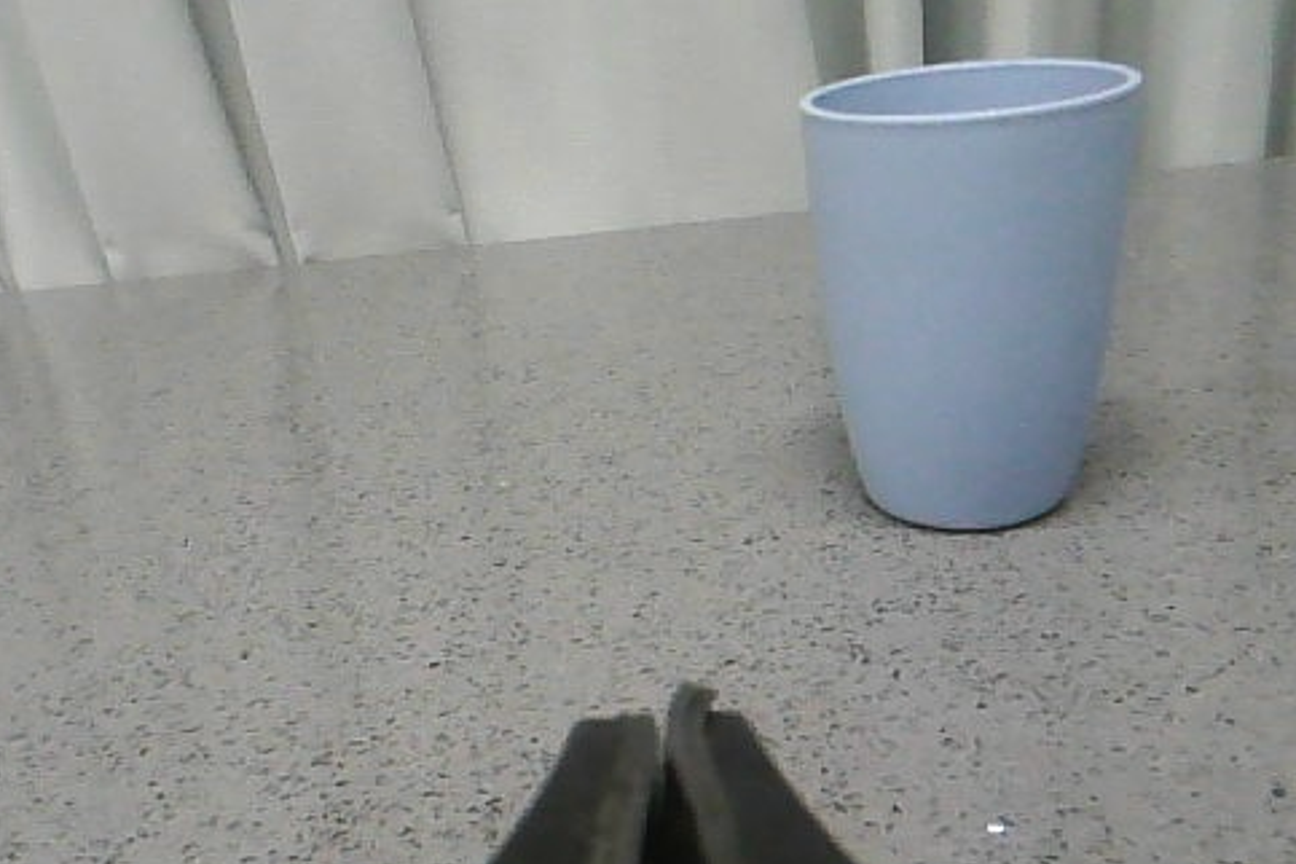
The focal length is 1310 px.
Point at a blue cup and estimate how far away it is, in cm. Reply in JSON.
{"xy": [967, 181], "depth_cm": 28.3}
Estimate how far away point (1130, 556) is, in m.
0.315
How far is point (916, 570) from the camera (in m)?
0.319
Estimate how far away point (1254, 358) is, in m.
0.422
